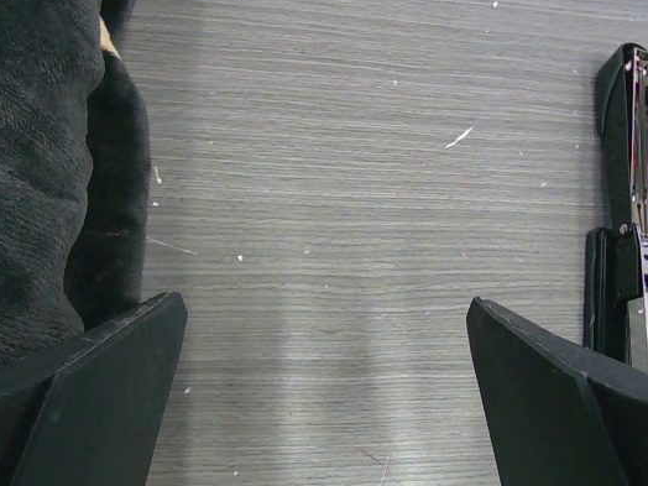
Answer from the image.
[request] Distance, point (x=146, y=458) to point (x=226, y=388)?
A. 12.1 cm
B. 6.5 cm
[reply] A.
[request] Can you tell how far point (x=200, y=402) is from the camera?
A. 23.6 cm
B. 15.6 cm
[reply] A.
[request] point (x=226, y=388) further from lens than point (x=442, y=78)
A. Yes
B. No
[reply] B.
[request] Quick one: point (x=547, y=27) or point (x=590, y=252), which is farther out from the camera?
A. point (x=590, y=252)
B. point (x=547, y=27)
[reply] B.
